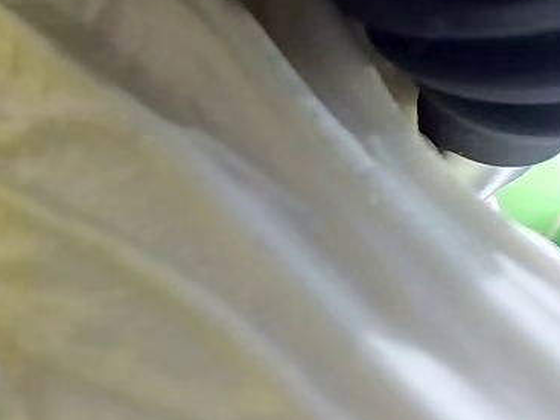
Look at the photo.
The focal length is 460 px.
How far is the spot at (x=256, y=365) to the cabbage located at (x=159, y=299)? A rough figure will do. Just about 2 cm.
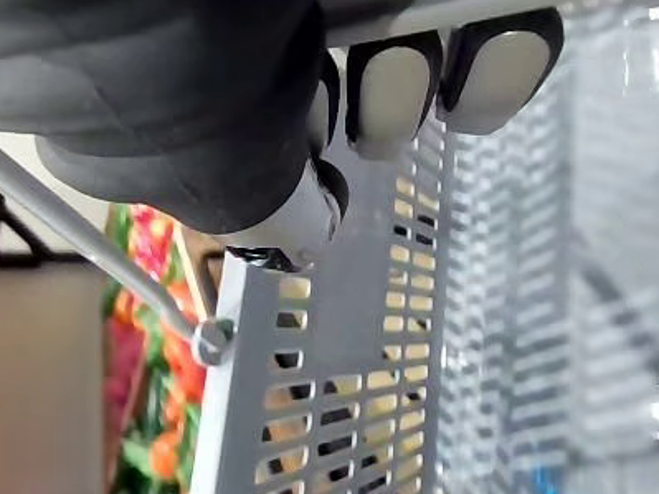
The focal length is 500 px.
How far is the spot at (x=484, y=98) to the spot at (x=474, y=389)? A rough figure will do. Just about 24 cm.
